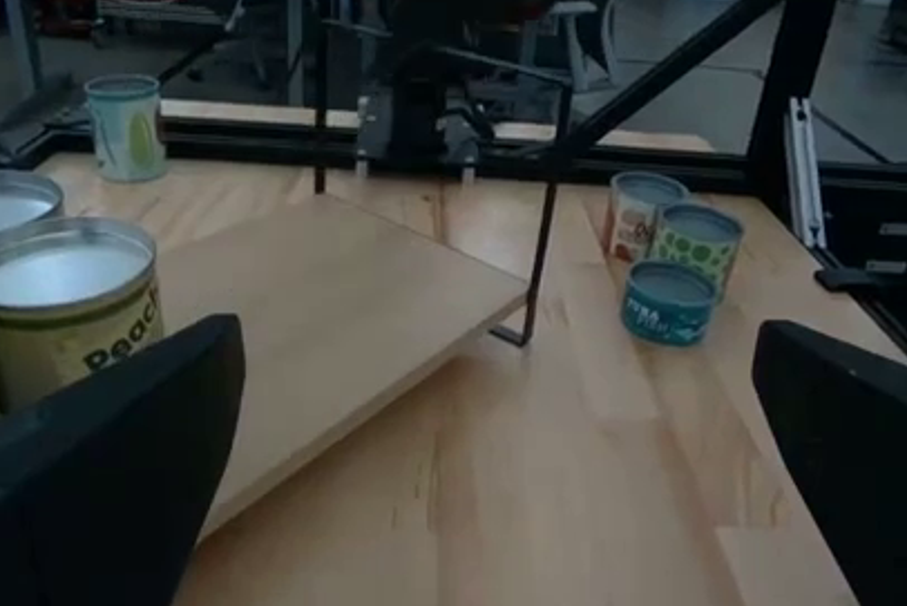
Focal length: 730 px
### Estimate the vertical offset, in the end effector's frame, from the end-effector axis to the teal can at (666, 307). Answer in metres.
0.166 metres down.

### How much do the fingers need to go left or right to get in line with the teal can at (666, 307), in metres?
0.139 metres to the right.

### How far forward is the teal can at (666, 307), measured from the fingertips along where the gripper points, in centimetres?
Around 36.1 centimetres.

